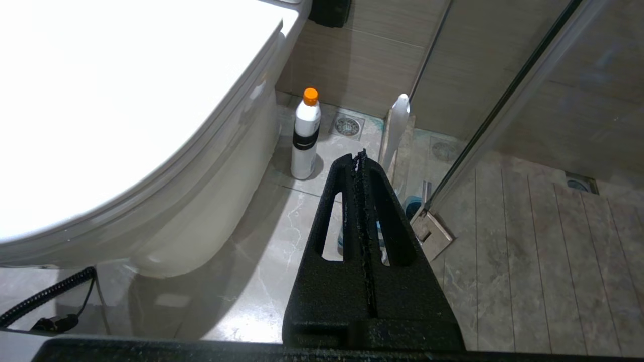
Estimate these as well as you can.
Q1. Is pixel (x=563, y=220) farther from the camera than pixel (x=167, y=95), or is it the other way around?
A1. Pixel (x=563, y=220).

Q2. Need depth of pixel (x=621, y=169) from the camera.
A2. 95.1 centimetres.

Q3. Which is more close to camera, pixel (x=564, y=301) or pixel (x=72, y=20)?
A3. Pixel (x=72, y=20).

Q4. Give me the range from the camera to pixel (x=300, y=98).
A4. 108.1 centimetres.

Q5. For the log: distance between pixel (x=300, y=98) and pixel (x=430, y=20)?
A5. 45.6 centimetres.

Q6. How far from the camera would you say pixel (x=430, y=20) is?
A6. 80.7 centimetres.

